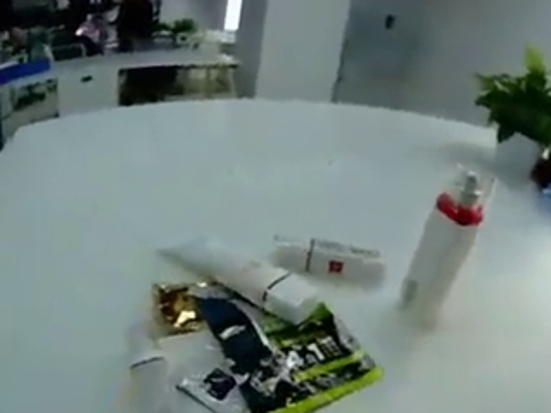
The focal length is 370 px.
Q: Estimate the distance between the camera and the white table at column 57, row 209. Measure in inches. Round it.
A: 18 inches
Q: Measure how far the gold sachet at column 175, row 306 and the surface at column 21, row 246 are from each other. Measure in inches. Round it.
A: 10 inches
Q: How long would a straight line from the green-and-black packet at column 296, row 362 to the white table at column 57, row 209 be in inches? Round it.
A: 16 inches
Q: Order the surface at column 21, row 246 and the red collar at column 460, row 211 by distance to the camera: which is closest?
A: the red collar at column 460, row 211
